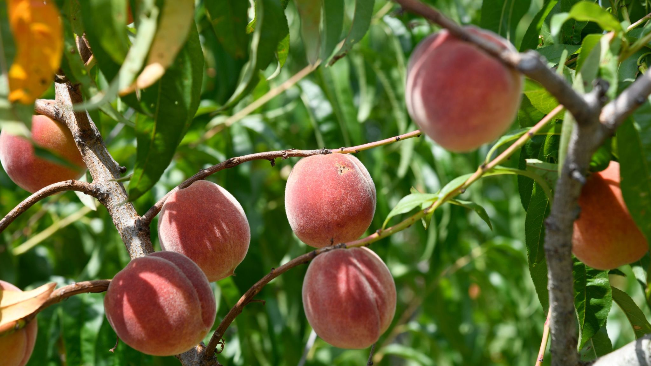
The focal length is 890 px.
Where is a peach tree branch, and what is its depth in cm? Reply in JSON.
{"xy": [367, 239], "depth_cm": 59.5}
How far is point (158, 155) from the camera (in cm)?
56.0
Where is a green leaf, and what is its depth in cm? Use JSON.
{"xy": [167, 116], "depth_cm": 56.7}
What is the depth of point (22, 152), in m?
0.718
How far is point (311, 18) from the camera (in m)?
0.538
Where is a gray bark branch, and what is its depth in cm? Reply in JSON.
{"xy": [102, 171], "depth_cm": 66.8}
